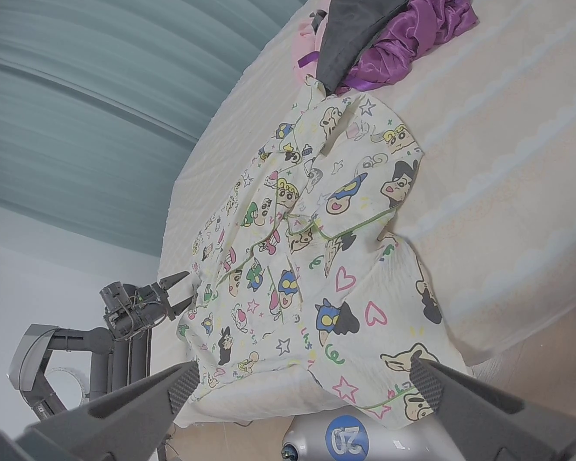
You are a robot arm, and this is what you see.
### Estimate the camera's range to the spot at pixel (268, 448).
I'd estimate 26.8 inches.

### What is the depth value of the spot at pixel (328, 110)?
About 11.7 inches from the camera.

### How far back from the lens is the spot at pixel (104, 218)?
Estimated at 75.9 inches.

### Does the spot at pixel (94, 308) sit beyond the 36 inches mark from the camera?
yes

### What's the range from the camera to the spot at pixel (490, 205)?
Roughly 5.5 inches.

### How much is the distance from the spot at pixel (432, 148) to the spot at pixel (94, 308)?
Approximately 115.3 inches.

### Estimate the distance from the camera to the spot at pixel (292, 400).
Depth: 9.8 inches.

